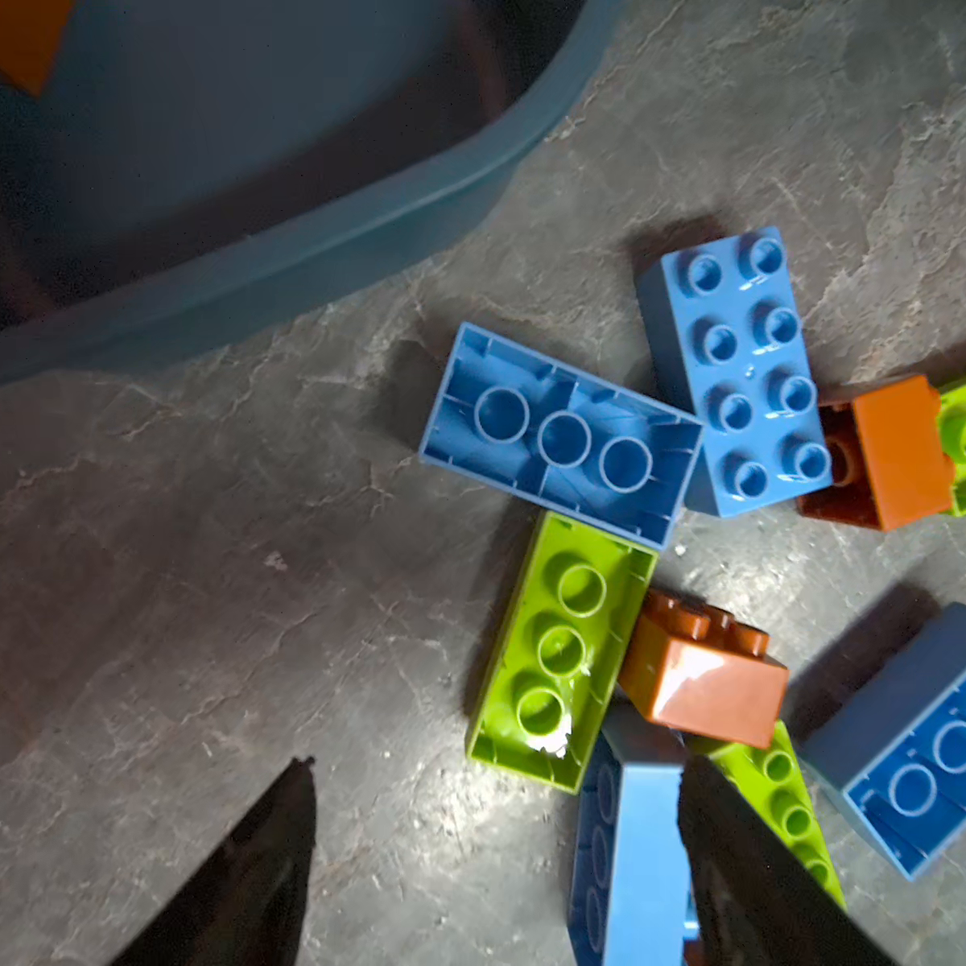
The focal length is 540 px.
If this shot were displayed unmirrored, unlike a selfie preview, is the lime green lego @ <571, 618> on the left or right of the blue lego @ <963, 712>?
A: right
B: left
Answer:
B: left
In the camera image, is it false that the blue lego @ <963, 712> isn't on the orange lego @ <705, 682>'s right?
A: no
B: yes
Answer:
B: yes
